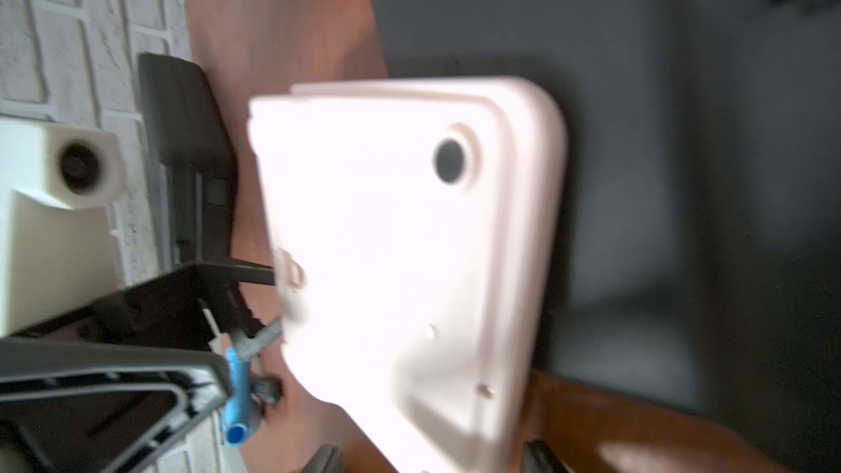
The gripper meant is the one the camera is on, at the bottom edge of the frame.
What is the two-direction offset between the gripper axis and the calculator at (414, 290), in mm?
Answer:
6 mm to the left, 43 mm up.
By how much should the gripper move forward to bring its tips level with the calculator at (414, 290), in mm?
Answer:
Approximately 18 mm.
